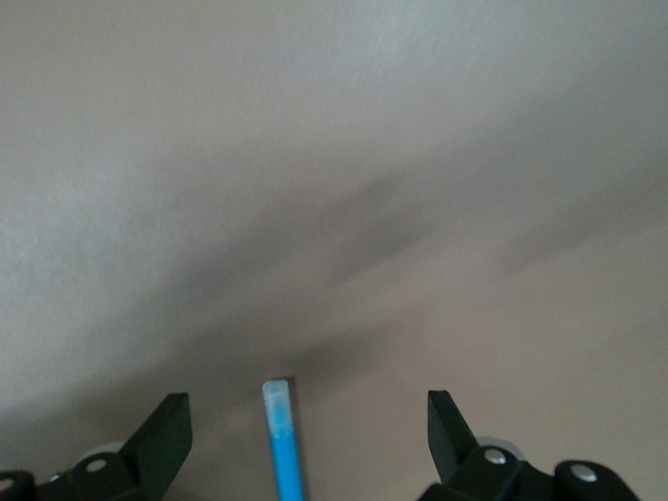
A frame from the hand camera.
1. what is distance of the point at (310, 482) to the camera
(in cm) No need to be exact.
29 centimeters
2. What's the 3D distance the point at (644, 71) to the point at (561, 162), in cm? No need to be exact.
6 centimeters
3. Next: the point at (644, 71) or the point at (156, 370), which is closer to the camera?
the point at (644, 71)
